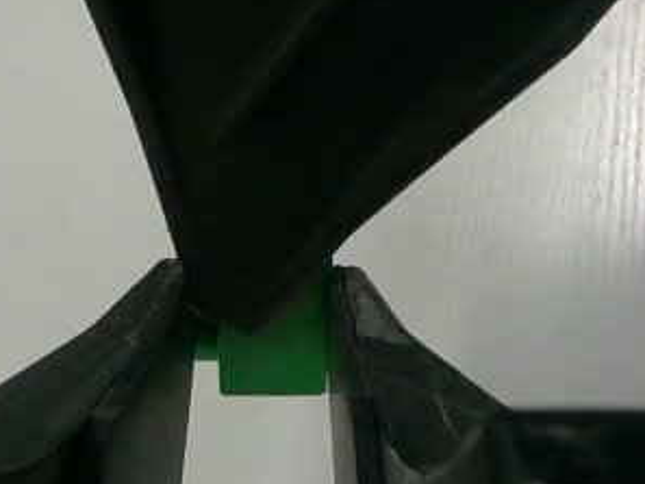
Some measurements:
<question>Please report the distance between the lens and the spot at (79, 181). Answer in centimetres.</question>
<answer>47.3</answer>
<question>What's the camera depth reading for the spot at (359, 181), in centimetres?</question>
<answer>11.3</answer>
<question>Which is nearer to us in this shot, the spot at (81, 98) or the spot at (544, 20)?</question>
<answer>spot at (544, 20)</answer>
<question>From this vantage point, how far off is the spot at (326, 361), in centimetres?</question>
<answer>14.4</answer>
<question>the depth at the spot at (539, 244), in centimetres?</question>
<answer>37.5</answer>
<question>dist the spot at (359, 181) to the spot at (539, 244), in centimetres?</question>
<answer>27.7</answer>
